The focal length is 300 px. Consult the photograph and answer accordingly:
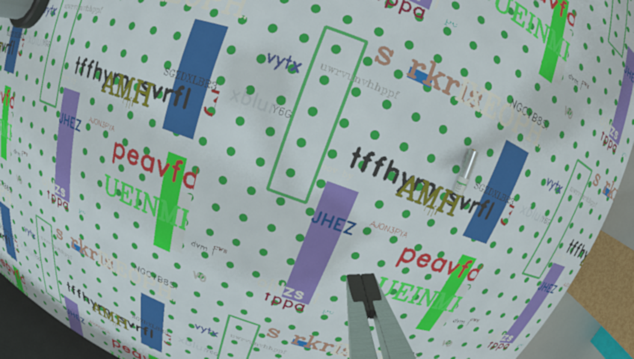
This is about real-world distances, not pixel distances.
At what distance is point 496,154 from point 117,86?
39.0cm

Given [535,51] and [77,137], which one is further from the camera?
[77,137]

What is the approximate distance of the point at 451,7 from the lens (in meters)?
0.223

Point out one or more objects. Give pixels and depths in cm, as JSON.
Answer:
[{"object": "battery", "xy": [466, 172], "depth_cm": 25.4}]

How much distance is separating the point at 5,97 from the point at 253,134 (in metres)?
0.396

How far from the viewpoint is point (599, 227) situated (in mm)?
279

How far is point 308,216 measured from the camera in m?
0.278

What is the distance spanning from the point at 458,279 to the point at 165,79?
37.0cm

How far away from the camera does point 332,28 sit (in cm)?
23.3

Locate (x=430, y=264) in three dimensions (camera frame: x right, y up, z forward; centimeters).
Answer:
(12.0, -9.0, 29.1)

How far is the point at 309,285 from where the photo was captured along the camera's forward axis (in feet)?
0.980

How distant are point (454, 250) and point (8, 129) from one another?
0.607 m

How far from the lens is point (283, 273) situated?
11.62 inches

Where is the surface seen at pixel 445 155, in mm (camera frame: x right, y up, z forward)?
(121, 23, 260)

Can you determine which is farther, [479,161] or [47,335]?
[47,335]

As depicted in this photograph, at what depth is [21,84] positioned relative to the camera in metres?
0.241

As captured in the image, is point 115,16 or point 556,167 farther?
point 556,167

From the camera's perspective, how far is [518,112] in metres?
0.246
